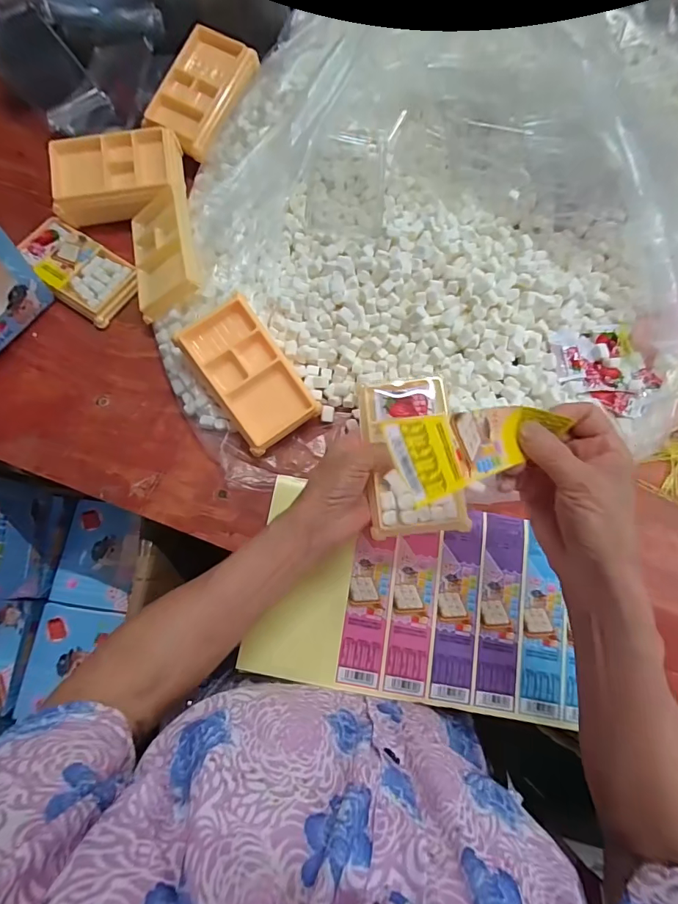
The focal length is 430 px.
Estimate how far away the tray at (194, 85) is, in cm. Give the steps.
Edges: (247, 46), (184, 154)
Physical size ≈ 14.4 cm
Size in pixels = √((247 − 184)² + (154 − 46)²) = 125 px
Distance from the camera = focal length × physical size / size in pixels = 430 × 14.4 / 125 = 49.5 cm
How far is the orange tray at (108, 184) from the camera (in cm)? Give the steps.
Edges: (50, 188), (183, 169)
Physical size ≈ 14.7 cm
Size in pixels = √((183 − 50)² + (188 − 169)²) = 134 px
Distance from the camera = focal length × physical size / size in pixels = 430 × 14.7 / 134 = 47.2 cm
